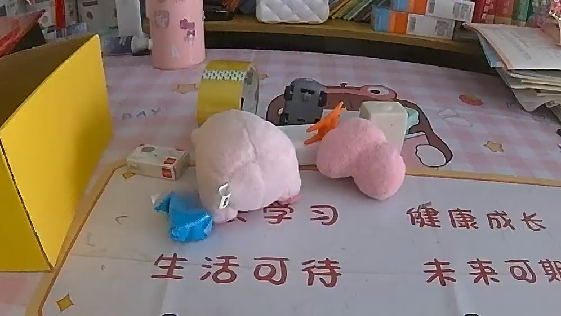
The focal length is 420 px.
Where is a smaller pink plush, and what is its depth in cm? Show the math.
Location: (362, 159)
Opposite edges: (324, 137), (404, 175)
Size in the image = √((404 - 324)² + (175 - 137)²) = 89 px
Actual size ≈ 7.6 cm
Distance = focal length · actual size / size in the image = 420 · 7.6 / 89 = 35.9 cm
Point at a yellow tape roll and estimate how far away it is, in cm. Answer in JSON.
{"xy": [227, 87], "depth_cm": 37.1}
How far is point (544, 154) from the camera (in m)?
0.47
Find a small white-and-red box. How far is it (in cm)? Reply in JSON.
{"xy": [158, 161], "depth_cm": 36.5}
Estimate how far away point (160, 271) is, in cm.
28.5
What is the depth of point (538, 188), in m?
0.41
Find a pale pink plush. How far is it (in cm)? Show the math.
Location: (243, 164)
Opposite edges: (195, 175), (294, 146)
Size in the image = √((294 - 195)² + (175 - 146)²) = 103 px
Actual size ≈ 7.7 cm
Distance = focal length · actual size / size in the image = 420 · 7.7 / 103 = 31.4 cm
